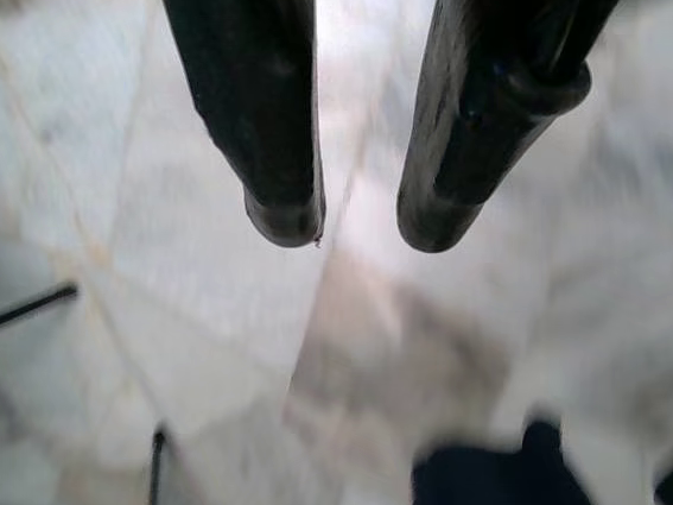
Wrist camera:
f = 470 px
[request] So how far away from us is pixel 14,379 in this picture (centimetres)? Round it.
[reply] 83 cm
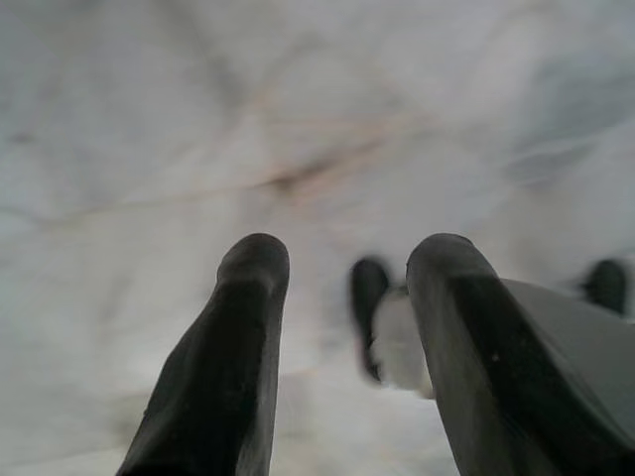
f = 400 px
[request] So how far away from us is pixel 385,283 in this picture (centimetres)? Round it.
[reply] 59 cm
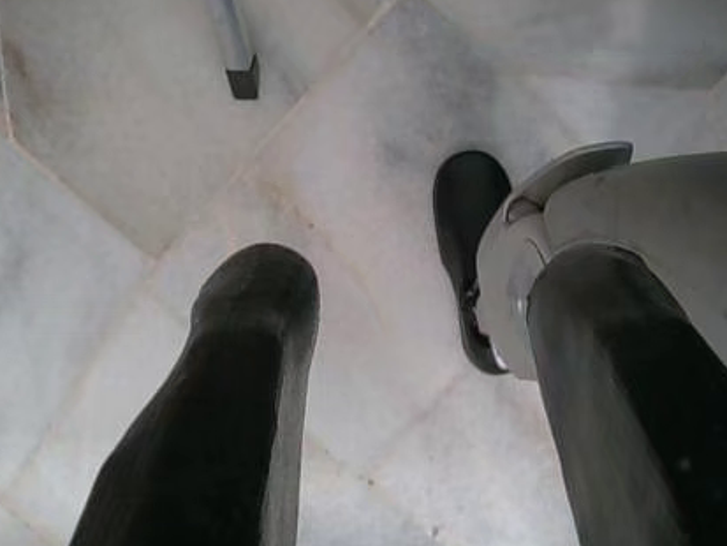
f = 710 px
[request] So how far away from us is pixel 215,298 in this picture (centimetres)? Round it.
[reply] 9 cm
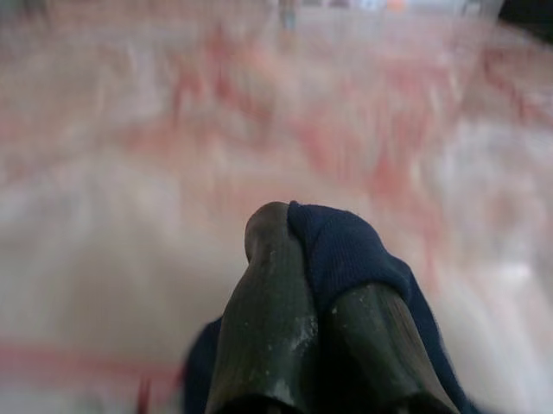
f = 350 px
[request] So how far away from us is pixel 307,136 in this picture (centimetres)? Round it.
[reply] 28 cm
